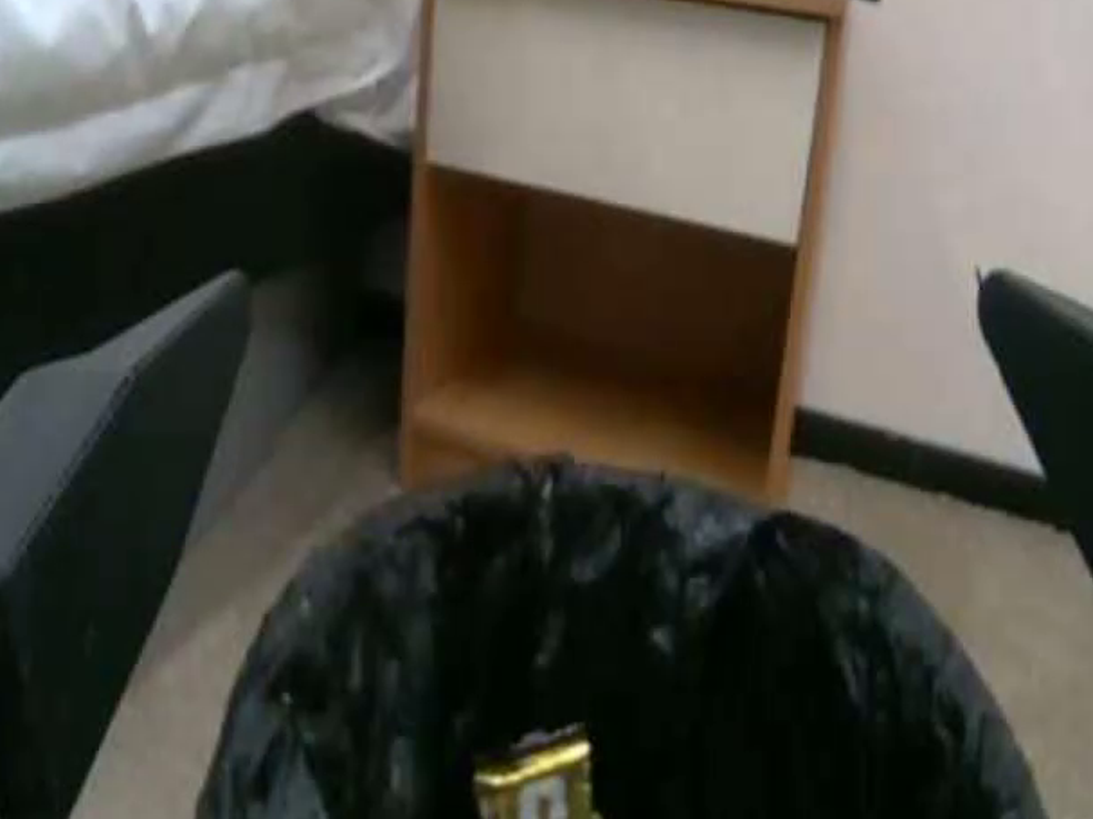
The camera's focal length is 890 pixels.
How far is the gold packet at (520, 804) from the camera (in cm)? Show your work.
Physical size ~ 4.8 cm
Endpoints: (477, 809), (592, 798)
Apparent size = sqrt((592 - 477)**2 + (809 - 798)**2) = 116 px
Depth = focal length * physical size / apparent size = 890 * 4.8 / 116 = 36.8 cm
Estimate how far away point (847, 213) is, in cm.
107.4
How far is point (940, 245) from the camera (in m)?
1.043
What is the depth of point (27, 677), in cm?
8.3
